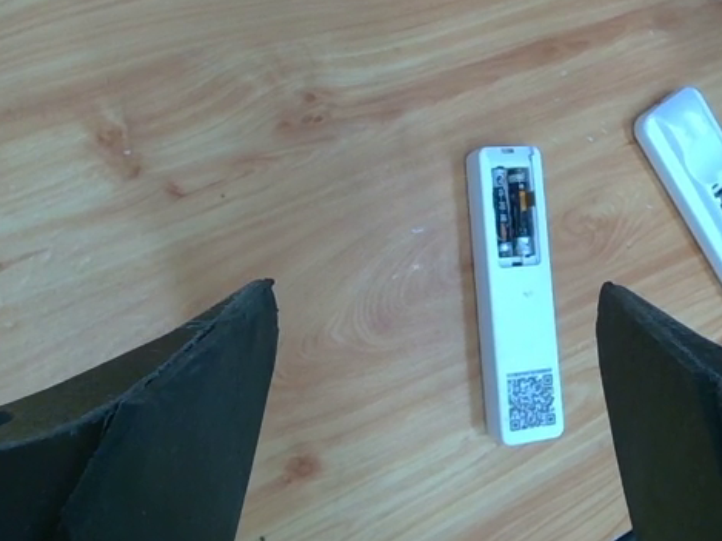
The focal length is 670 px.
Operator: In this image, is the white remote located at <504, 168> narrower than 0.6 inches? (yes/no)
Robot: no
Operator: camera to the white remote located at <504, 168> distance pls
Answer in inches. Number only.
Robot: 13.4
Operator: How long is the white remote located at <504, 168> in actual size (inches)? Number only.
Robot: 5.8
